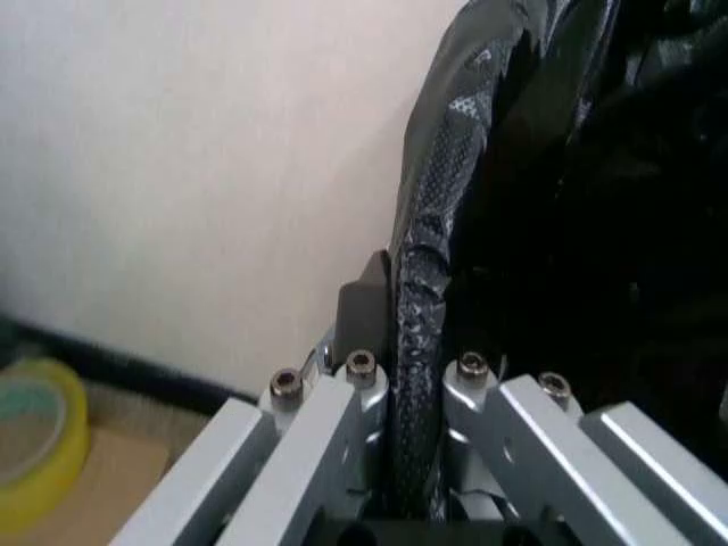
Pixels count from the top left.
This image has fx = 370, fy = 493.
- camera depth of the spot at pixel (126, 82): 13.5 inches
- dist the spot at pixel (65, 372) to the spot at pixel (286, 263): 10.0 inches
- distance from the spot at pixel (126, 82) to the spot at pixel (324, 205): 8.0 inches
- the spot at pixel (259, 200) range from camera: 15.3 inches
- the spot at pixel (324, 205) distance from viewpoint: 15.4 inches
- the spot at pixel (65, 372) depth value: 15.7 inches
